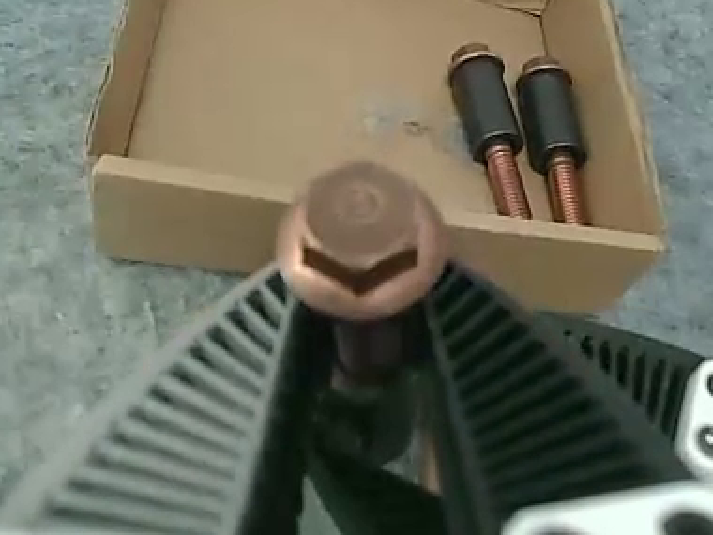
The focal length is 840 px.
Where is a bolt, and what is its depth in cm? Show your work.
Pixel: (359, 239)
Opposite edges: (308, 305), (438, 216)
Size in the image = sqrt((438 - 308)^2 + (305 - 216)^2) = 158 px
True size ≈ 2.1 cm
Depth = focal length * true size / size in the image = 840 * 2.1 / 158 = 11.2 cm
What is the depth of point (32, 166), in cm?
25.2
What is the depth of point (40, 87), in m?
0.273
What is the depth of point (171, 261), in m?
0.244
